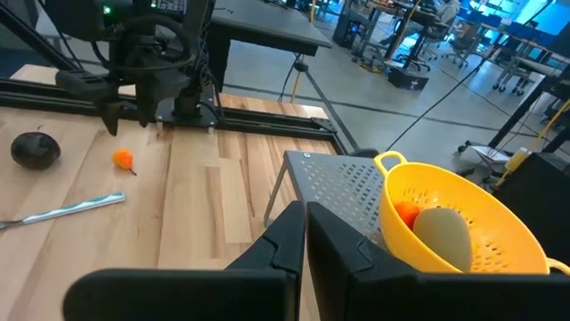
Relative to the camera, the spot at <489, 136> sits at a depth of 364.9 cm.
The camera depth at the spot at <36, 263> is 34.6 cm.
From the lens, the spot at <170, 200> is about 47.7 cm away.
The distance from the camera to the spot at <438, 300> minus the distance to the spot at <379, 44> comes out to -474.1 cm.
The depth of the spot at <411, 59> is 445.0 cm.
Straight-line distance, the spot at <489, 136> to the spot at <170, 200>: 426.7 cm.
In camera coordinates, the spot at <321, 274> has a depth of 8.1 cm.
